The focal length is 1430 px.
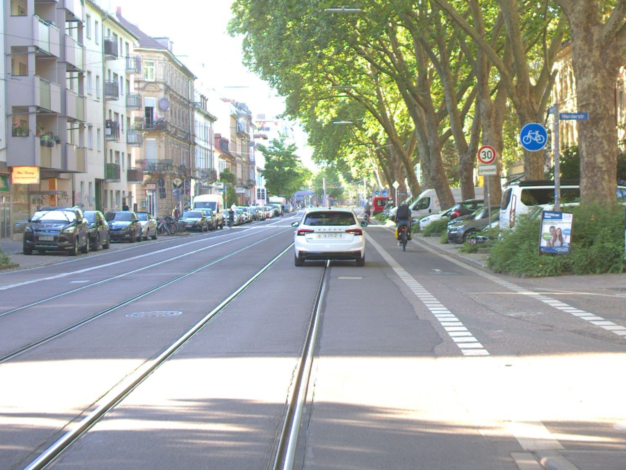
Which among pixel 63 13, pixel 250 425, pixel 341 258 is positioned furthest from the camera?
pixel 63 13

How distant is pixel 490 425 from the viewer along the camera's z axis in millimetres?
10013

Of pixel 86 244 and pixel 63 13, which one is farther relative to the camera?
pixel 63 13

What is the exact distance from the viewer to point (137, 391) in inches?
466

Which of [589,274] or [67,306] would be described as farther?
[589,274]

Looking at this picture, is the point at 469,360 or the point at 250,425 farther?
the point at 469,360

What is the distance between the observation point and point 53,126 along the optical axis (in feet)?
221

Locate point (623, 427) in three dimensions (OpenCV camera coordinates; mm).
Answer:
(2198, 1350, 10111)

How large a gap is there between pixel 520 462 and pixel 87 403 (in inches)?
148

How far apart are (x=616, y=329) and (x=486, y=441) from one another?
7989 millimetres

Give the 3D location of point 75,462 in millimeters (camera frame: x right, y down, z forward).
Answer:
(-1411, 1342, 8551)

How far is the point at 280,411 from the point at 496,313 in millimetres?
9571

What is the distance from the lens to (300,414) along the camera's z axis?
1047 cm

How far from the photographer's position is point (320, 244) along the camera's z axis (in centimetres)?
3373

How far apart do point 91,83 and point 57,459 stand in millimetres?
72479

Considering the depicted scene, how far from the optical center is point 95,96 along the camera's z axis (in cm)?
7981

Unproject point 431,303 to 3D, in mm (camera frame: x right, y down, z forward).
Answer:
(1800, 1035, 21771)

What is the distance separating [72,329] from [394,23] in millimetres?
47696

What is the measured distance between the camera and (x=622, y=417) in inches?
413

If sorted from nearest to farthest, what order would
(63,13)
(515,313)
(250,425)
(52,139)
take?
(250,425) → (515,313) → (52,139) → (63,13)

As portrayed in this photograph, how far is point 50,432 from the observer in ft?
32.0

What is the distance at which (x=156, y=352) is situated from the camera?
14.9m

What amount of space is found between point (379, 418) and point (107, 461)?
2329 mm
